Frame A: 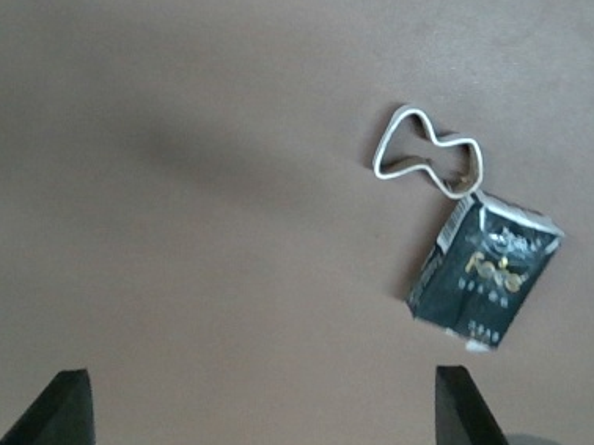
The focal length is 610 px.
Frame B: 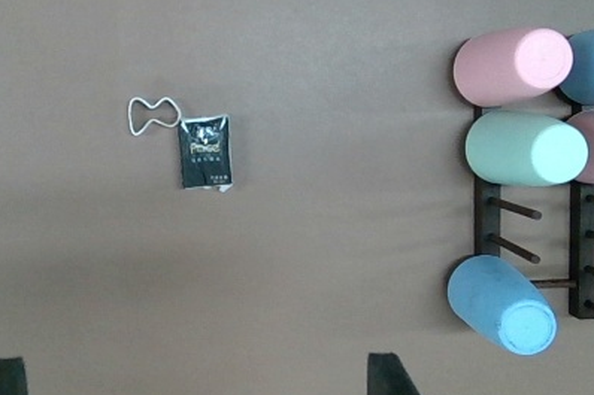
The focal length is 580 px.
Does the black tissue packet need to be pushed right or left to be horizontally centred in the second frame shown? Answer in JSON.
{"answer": "right"}
